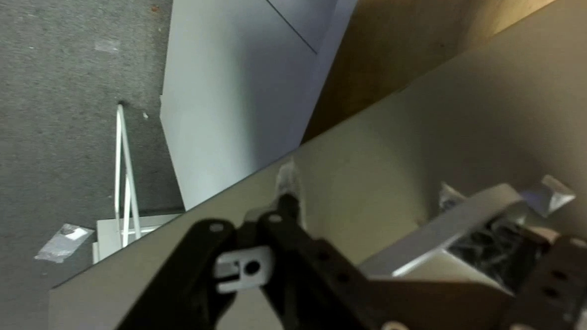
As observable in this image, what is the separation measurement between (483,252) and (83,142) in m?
1.41

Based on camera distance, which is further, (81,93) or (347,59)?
(81,93)

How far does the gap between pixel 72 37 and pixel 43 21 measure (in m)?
0.07

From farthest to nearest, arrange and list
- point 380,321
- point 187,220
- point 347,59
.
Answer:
1. point 347,59
2. point 187,220
3. point 380,321

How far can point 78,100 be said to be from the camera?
1164mm

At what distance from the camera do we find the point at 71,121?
1.21 m

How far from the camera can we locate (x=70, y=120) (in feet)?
3.94

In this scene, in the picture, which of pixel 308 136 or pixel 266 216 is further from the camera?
pixel 308 136

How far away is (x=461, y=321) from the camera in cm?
8.2

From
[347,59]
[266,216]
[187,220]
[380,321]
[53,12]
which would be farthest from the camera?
[53,12]

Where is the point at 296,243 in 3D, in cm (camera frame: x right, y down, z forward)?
(0.1, 2.2, 10.2)

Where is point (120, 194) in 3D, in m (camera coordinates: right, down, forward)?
(-0.720, 0.121, 1.526)

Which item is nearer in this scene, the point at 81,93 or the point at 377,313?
the point at 377,313

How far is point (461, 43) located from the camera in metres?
0.41

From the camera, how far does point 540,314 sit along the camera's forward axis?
7.3 centimetres

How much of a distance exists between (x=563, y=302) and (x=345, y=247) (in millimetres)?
99

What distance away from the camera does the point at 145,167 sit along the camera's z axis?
4.808ft

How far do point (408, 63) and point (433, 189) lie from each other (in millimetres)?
256

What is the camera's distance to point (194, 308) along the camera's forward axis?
84 mm

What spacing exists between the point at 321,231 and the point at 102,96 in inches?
47.88

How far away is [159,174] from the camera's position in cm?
151.6

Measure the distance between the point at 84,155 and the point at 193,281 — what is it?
56.25 inches

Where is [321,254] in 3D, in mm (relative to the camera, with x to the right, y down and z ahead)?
(7, 23, 96)
